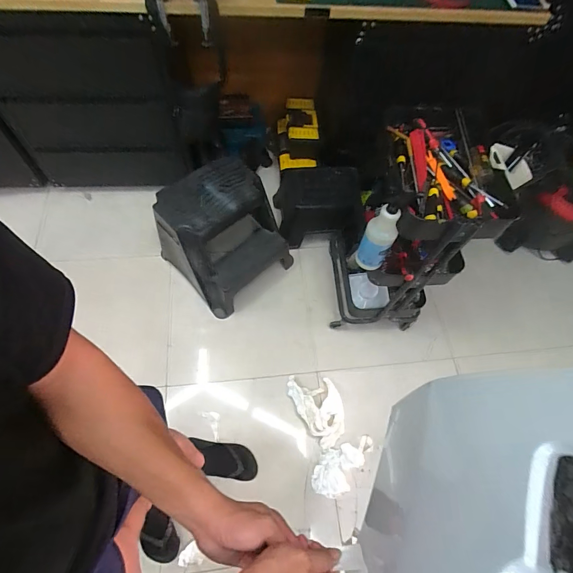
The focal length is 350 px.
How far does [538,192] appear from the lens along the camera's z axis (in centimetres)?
146.3

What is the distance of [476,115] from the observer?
1.138 meters

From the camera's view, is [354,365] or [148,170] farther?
[148,170]

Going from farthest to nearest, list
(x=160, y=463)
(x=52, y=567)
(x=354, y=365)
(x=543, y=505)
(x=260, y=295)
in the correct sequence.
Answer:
1. (x=260, y=295)
2. (x=354, y=365)
3. (x=160, y=463)
4. (x=52, y=567)
5. (x=543, y=505)

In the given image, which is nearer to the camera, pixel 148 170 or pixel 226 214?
pixel 226 214

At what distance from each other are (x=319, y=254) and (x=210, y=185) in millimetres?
636

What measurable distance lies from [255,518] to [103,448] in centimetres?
19.0

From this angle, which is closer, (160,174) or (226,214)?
(226,214)

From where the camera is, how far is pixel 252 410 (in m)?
1.389

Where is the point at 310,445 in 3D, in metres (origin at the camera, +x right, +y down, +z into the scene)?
(0.093, 0.606, 1.328)

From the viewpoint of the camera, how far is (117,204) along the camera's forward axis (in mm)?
1780

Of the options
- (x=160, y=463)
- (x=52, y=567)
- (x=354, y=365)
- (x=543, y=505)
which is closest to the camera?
(x=543, y=505)

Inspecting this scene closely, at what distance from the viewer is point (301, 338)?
1549mm

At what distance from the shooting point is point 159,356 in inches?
58.58

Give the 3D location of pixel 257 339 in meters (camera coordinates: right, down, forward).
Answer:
(-0.130, 0.234, 1.549)

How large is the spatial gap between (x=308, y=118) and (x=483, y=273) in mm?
1264

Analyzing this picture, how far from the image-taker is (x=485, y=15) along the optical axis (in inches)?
43.02

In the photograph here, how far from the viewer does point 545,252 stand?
1760 millimetres

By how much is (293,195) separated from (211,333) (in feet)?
2.545

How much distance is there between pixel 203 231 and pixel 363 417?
94.9cm

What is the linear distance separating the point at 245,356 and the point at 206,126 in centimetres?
94.3

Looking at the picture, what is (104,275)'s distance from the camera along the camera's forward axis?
1692 millimetres

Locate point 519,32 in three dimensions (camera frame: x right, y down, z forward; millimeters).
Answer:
(786, -857, 1173)
